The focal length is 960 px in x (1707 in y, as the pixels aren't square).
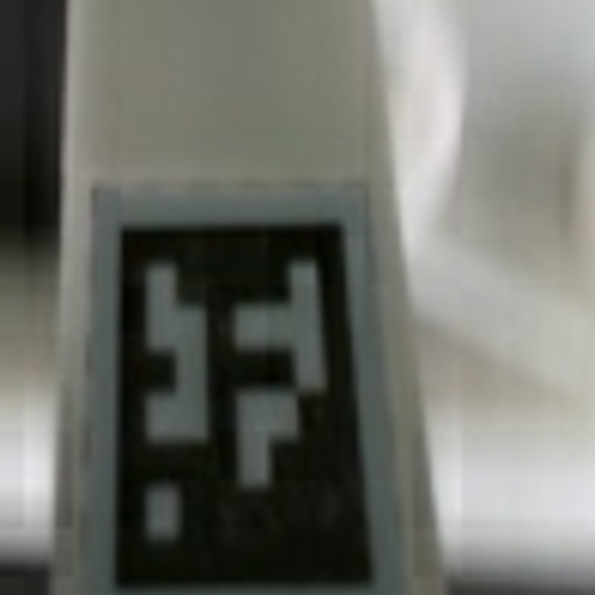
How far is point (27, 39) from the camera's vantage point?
0.186m

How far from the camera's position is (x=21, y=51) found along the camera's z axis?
0.611ft

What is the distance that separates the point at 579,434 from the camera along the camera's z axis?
0.666 feet

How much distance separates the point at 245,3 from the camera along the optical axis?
0.087m

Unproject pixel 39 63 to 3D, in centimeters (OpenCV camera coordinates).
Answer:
(-5.2, -2.6, 18.8)

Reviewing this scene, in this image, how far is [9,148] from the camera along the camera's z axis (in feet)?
0.640

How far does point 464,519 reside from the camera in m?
0.205

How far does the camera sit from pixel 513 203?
0.204 metres

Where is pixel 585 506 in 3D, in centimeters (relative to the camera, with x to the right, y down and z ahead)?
(5.8, 2.4, 20.5)

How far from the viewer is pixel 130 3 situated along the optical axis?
86mm

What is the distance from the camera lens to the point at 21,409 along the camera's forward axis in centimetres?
19.1

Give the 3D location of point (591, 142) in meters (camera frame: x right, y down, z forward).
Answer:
(0.058, -0.017, 0.200)
